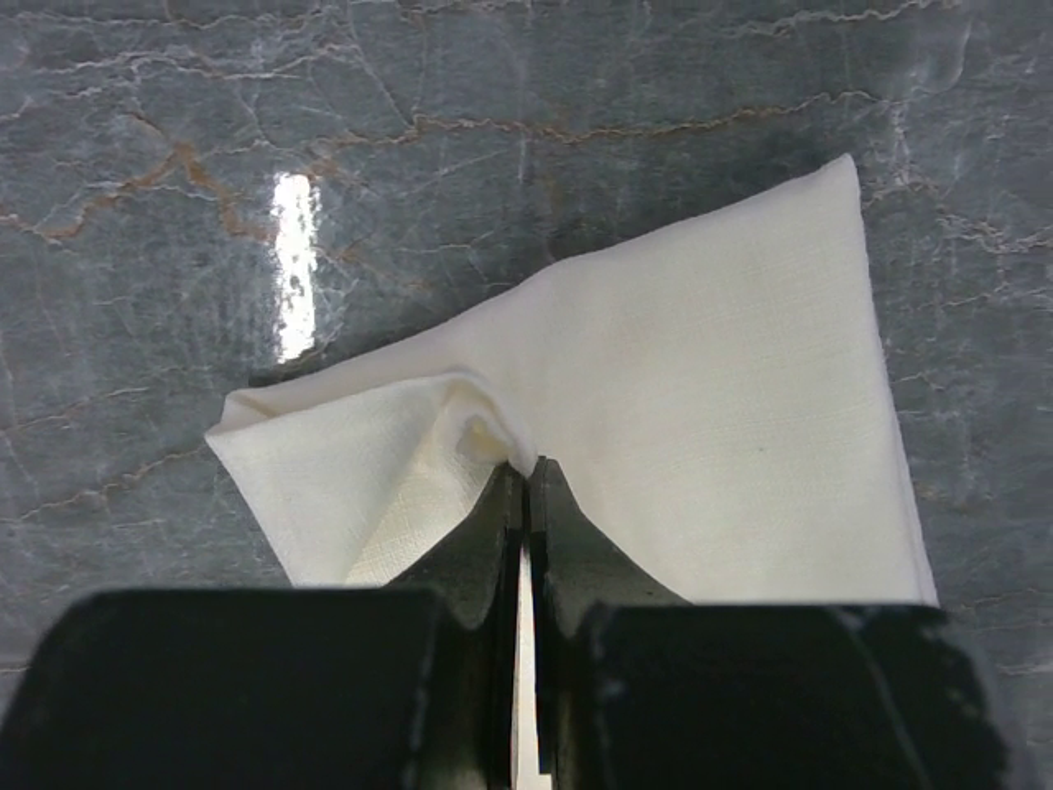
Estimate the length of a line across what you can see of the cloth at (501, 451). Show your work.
Actual span ≈ 17.0 cm
Opposite edges: (248, 500), (886, 379)
Span in pixels = sqrt((886 - 248)^2 + (500 - 379)^2) = 649 px
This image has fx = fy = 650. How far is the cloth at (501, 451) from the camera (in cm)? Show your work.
Depth = focal length * actual span / span in pixels = 650 * 17.0 / 649 = 17.0 cm
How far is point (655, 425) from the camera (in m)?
0.171
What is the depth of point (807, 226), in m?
0.155
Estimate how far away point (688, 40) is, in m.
0.144
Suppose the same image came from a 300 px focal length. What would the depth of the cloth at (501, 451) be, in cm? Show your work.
Depth = focal length * actual span / span in pixels = 300 * 17.0 / 649 = 7.9 cm
